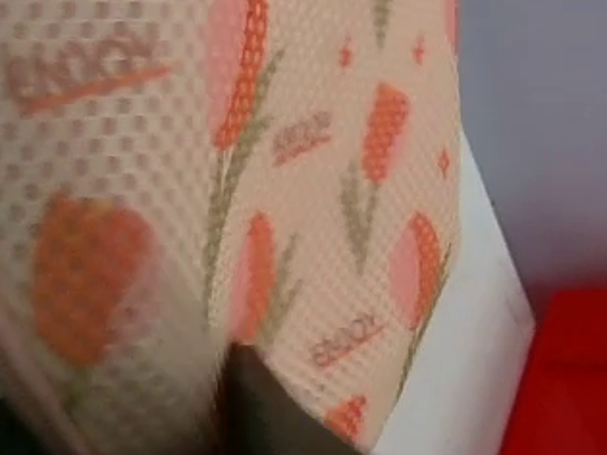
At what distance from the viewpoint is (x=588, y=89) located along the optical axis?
0.365 m

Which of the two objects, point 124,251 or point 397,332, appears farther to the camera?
point 397,332

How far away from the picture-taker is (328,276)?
0.518 ft

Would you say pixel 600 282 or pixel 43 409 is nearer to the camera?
pixel 43 409

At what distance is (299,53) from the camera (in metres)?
0.135

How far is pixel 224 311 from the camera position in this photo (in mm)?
122

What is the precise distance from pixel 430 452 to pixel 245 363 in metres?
0.211

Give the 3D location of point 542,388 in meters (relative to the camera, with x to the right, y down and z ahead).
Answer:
(0.117, 0.080, 0.389)

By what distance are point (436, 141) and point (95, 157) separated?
115 mm

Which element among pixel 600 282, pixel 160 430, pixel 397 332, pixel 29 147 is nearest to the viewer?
pixel 29 147

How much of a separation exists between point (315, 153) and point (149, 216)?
0.051 metres

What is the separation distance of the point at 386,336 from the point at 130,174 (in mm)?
97

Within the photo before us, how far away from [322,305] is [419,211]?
45mm

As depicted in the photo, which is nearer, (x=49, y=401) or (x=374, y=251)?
(x=49, y=401)

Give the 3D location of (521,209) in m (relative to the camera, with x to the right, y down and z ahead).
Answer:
(0.117, -0.010, 0.427)

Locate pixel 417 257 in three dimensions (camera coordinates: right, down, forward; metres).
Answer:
(0.027, 0.007, 0.190)

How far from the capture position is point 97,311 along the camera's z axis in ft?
0.329

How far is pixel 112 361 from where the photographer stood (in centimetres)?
10.3

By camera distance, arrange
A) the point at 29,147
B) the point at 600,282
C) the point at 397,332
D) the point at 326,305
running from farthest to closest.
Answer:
the point at 600,282, the point at 397,332, the point at 326,305, the point at 29,147

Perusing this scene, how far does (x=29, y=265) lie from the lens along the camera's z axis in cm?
9.4

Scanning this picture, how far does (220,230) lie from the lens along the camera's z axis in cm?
11.8

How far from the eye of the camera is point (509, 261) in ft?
1.331
